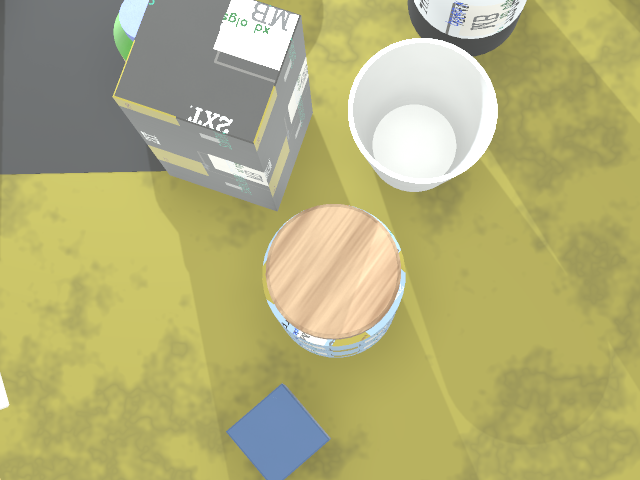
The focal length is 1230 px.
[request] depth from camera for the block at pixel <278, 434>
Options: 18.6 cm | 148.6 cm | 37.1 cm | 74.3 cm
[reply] 74.3 cm
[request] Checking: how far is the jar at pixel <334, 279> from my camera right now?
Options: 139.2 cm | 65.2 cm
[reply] 65.2 cm
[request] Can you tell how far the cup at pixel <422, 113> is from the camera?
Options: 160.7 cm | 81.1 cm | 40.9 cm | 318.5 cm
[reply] 81.1 cm
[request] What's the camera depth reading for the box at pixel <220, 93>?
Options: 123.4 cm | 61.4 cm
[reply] 61.4 cm
